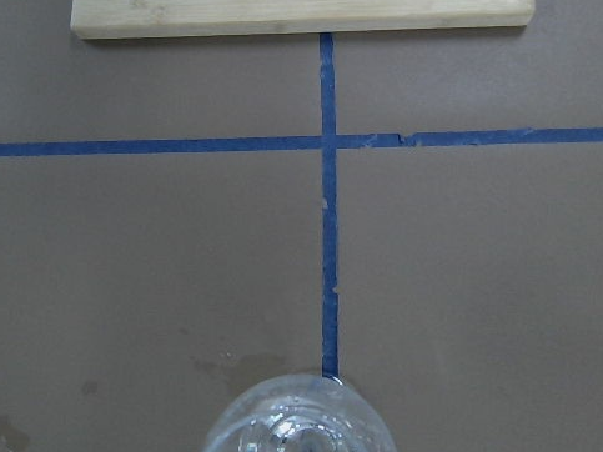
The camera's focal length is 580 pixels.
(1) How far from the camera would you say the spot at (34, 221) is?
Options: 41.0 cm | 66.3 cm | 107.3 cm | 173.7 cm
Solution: 41.0 cm
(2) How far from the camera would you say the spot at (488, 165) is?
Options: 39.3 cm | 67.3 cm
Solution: 39.3 cm
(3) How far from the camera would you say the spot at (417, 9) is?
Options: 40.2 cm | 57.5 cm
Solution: 40.2 cm
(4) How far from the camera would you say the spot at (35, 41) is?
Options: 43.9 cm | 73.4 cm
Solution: 43.9 cm
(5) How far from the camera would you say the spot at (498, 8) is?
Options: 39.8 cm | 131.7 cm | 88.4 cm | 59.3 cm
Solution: 39.8 cm
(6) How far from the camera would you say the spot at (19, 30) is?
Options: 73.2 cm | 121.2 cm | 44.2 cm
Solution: 44.2 cm
